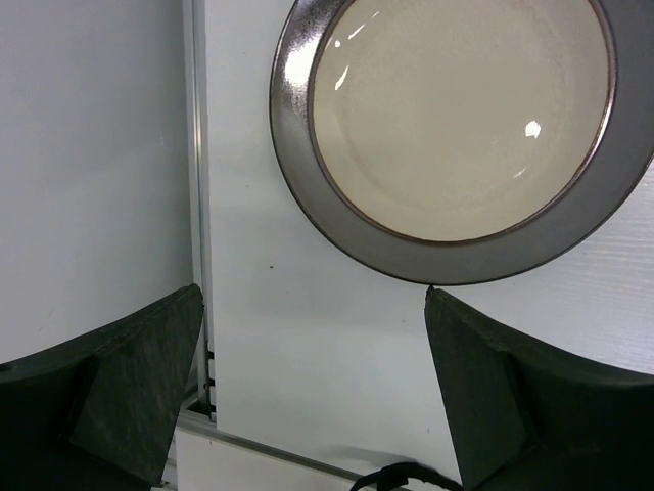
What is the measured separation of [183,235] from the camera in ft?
1.450

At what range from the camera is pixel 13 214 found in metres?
0.293

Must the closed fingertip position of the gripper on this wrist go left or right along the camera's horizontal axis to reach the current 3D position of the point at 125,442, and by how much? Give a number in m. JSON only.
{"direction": "left", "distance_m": 0.042}

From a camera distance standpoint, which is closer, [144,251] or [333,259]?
[333,259]

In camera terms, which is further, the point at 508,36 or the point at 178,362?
the point at 508,36

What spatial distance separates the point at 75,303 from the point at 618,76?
16.65 inches

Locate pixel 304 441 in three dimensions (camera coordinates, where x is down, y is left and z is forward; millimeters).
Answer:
(170, 23, 347)

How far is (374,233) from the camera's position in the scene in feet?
0.871

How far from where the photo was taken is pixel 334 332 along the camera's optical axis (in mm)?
316

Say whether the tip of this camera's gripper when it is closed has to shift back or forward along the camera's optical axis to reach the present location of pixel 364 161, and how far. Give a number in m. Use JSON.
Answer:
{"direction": "forward", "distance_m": 0.132}

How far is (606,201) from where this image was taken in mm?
211

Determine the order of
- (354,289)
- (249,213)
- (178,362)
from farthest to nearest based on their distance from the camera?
(249,213) → (354,289) → (178,362)

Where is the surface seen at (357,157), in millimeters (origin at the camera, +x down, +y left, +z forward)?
(-62, -19, 282)

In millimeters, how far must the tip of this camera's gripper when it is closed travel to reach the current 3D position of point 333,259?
156

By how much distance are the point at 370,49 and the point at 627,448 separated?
0.265m

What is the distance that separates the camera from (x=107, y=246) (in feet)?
1.206

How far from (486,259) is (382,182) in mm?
87

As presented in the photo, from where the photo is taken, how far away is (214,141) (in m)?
0.323

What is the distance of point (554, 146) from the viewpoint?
0.780ft

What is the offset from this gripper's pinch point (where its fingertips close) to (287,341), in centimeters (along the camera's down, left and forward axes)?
(6.1, 2.9, 18.4)

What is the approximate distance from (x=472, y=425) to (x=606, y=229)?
0.642ft

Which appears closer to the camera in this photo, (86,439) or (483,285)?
(86,439)

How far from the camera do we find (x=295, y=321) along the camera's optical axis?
1.074 ft

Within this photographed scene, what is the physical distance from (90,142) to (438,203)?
29.2cm

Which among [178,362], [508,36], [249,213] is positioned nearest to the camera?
[178,362]

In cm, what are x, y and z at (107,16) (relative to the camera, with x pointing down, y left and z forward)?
(-19.3, 18.8, 33.5)

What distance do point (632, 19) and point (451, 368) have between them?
21.0 centimetres
